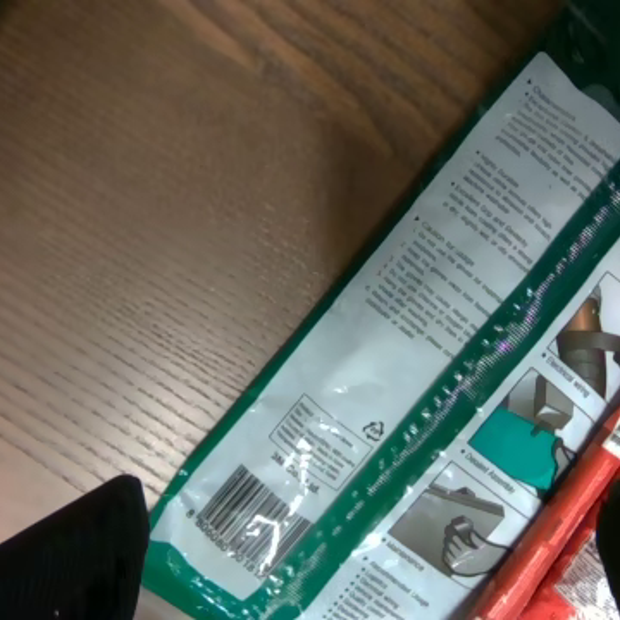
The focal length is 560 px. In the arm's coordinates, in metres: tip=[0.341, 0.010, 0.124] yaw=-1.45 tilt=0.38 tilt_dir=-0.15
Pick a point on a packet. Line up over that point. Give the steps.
Packet: pixel (546, 269)
Where the gripper would land: (334, 372)
Gap right in the image ≈ 0.080 m
Gap up in the image ≈ 0.040 m
Image right, in the arm's axes = (cos(yaw), sin(yaw)) = (cos(-1.45), sin(-1.45)) = (0.121, -0.993)
Image up, in the arm's axes = (-sin(yaw), cos(yaw)) = (0.993, 0.121)
Move = gap right × image right + gap up × image up = 0.080 × (0.121, -0.993) + 0.040 × (0.993, 0.121) = (0.049, -0.075) m
Target = tip + move = (0.341, 0.010) + (0.049, -0.075) = (0.390, -0.065) m
Distance to move = √(0.049² + (-0.075)²) = 0.090 m
Lined up to begin with (within 0.02 m)? 0.090 ≥ 0.02, so no
